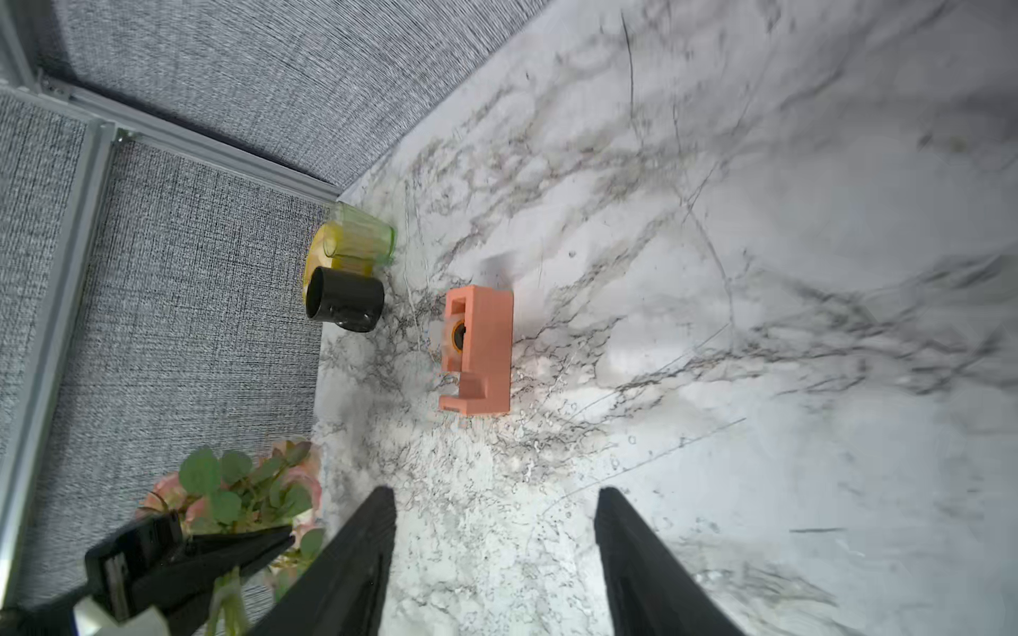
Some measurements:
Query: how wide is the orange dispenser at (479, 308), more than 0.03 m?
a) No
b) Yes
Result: b
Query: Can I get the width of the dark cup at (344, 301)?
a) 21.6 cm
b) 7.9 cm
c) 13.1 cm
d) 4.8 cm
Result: b
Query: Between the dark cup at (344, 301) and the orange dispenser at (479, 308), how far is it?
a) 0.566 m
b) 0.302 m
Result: b
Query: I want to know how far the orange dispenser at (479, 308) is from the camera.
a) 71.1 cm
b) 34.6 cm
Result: b
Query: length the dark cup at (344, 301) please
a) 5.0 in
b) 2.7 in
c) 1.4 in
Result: a
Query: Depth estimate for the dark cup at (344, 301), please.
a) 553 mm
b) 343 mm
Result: a
